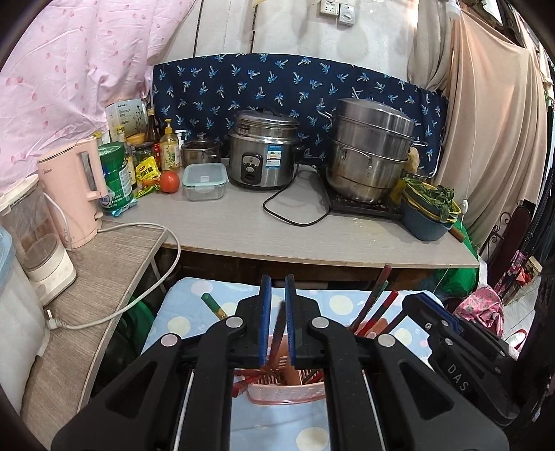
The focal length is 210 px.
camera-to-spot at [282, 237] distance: 54.7 cm
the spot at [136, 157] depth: 65.0 cm
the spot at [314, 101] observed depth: 79.9 cm
